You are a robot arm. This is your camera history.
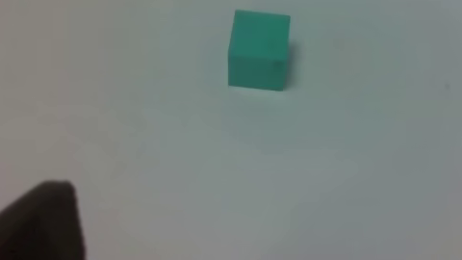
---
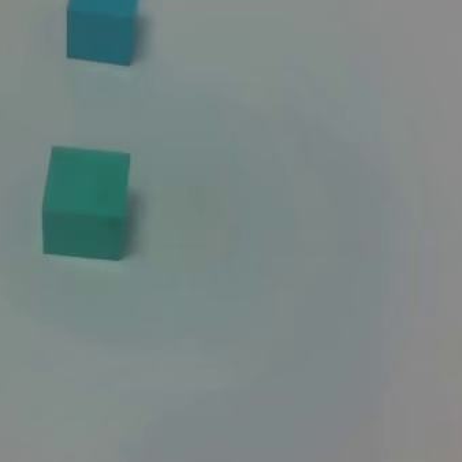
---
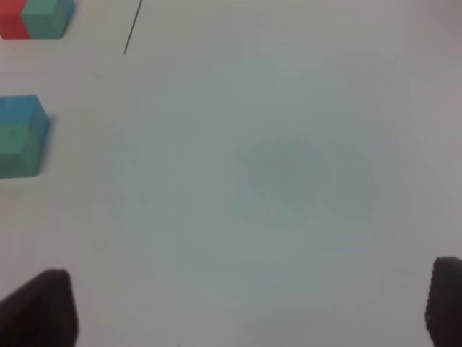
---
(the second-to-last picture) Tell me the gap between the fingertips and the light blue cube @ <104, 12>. 389 millimeters
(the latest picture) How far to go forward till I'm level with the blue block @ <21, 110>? 342 millimeters
